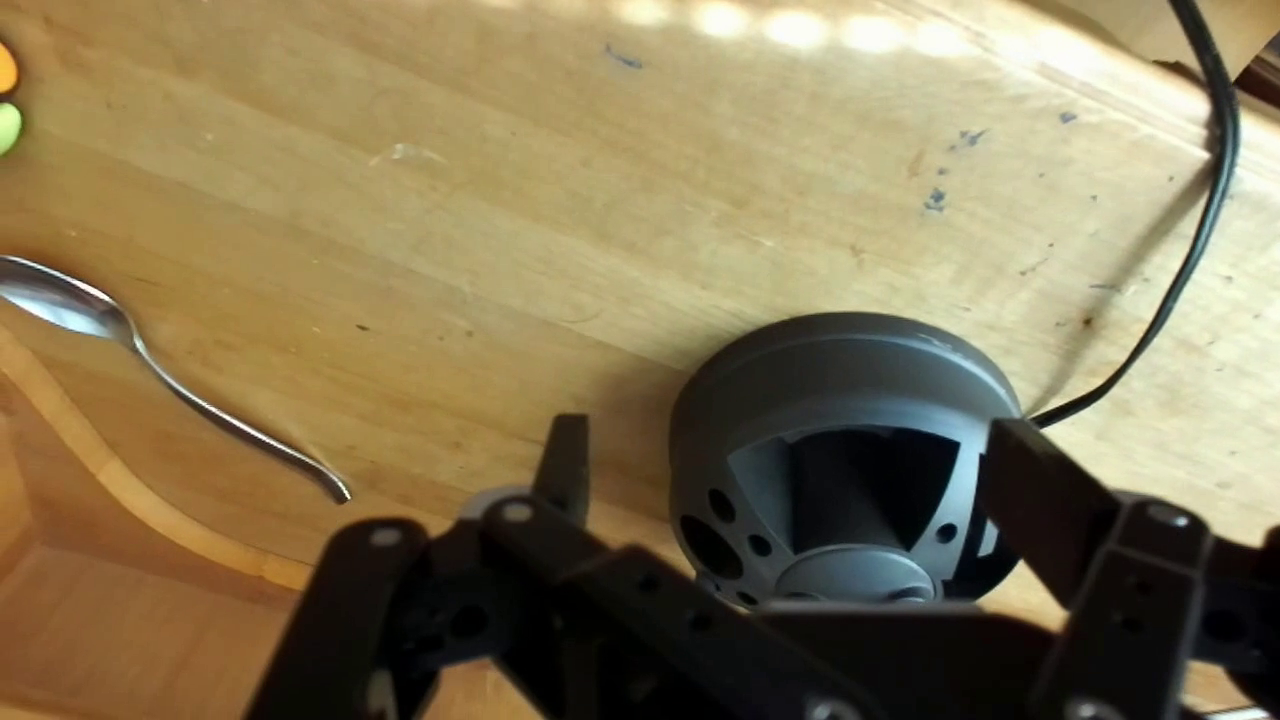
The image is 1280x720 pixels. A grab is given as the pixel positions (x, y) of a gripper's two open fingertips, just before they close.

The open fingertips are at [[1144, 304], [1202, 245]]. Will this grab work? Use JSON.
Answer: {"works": false, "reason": "too_narrow"}

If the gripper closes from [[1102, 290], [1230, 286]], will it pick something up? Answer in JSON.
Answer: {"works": true}

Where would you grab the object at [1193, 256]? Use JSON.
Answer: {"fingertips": [[1131, 285], [1200, 291]]}

